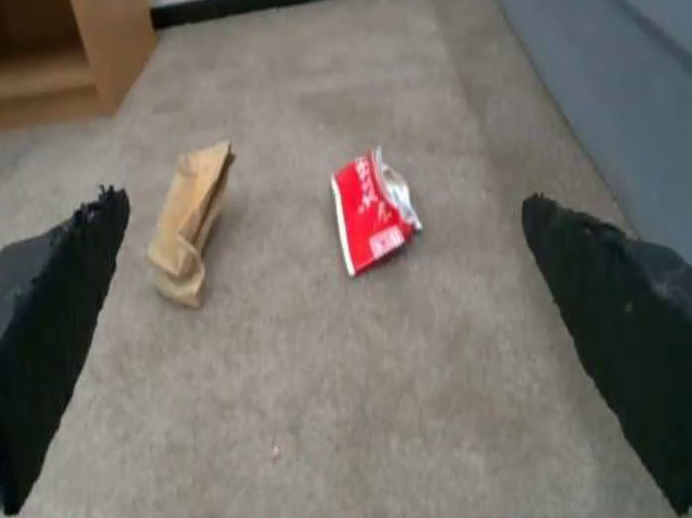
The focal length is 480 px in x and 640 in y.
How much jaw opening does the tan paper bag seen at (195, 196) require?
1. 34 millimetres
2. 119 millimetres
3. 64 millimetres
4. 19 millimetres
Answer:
3.
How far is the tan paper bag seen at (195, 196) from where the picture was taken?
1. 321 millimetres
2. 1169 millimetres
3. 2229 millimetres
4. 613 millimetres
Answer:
4.
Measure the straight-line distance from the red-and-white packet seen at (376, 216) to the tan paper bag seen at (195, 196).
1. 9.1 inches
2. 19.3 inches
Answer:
1.
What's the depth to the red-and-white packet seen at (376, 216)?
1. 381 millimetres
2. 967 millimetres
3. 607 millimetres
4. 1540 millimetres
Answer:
3.
